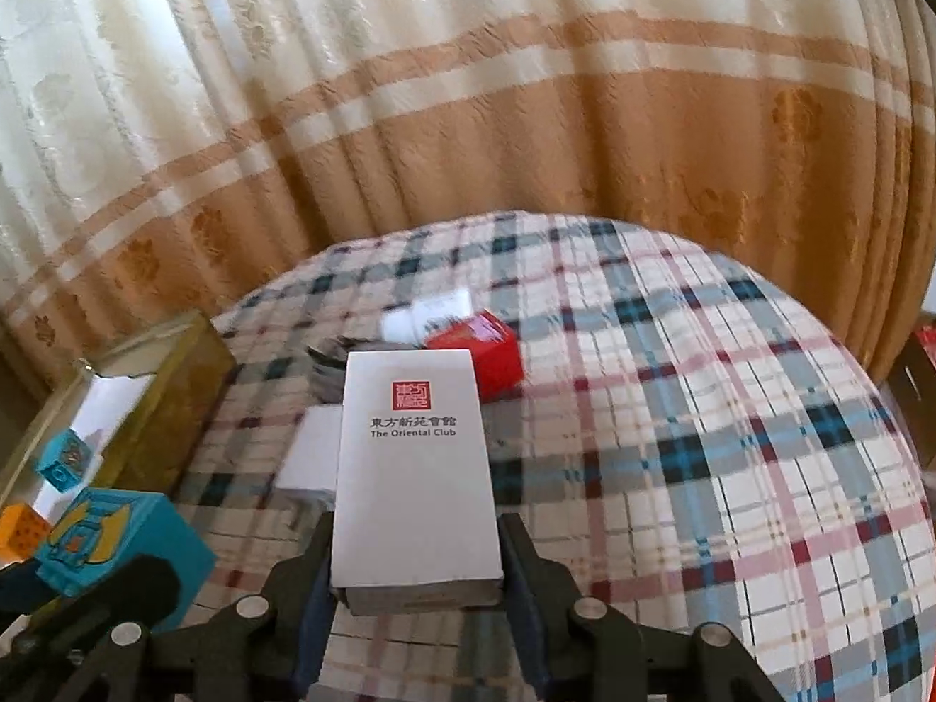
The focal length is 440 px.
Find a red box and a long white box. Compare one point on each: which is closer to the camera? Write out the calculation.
Red box: at (492, 347), depth ~ 20.4 cm
Long white box: at (414, 510), depth ~ 10.1 cm
Compare the depths: 10.1 < 20.4
Closer: long white box
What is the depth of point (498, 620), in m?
0.143
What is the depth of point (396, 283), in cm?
34.0
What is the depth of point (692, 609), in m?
0.117
